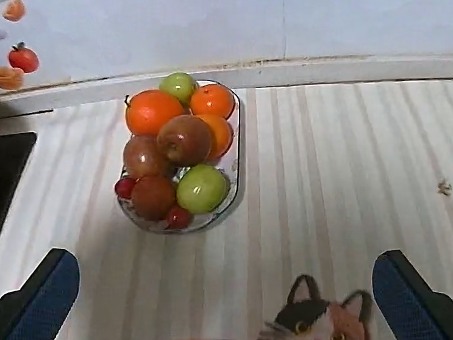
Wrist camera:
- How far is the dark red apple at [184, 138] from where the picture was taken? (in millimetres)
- Estimated at 437 millimetres.
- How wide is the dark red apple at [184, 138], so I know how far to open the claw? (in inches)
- Close to 2.5 inches.
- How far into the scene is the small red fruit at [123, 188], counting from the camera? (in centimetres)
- Approximately 46.1 centimetres.
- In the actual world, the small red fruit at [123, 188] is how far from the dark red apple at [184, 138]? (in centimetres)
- Around 10.4 centimetres, point to point.
